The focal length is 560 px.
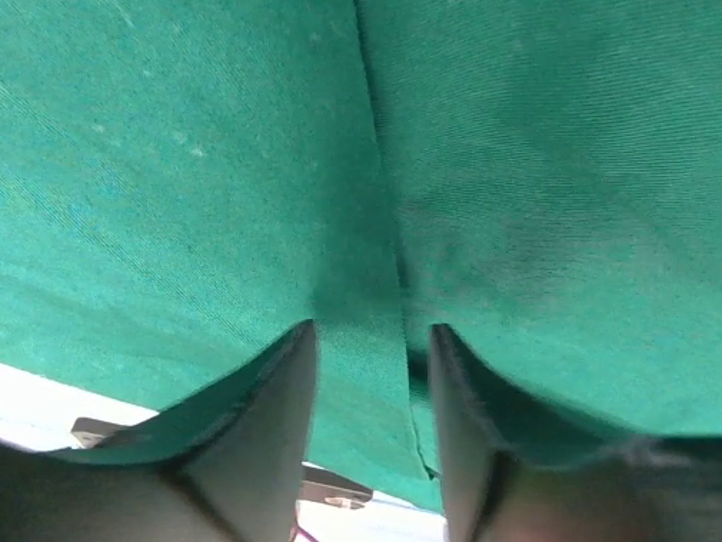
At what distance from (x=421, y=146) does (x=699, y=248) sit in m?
0.065

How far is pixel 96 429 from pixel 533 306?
31.8 cm

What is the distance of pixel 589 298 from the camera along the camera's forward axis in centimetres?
14.1

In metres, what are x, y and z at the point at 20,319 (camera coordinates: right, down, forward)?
(-0.109, 0.016, 0.186)

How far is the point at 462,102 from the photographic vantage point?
0.099 meters

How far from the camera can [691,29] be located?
0.079 metres

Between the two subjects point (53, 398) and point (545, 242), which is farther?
point (53, 398)

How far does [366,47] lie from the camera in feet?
0.308

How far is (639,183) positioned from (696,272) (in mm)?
34

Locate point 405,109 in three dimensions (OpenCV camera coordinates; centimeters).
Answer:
(0.8, -3.0, 10.3)

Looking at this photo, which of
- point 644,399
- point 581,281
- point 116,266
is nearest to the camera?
point 581,281

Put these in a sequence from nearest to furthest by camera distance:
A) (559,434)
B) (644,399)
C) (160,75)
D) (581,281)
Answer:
(559,434) < (160,75) < (581,281) < (644,399)

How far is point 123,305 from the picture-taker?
0.174 metres

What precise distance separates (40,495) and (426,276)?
0.378 ft

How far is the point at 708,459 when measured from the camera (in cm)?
3.1

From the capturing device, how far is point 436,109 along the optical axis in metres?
0.102

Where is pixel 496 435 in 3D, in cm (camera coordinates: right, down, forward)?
(1.8, 2.2, 7.4)

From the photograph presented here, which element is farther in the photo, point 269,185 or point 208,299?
point 208,299

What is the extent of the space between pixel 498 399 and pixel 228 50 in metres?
0.076

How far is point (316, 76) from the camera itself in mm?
101

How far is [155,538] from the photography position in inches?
2.24
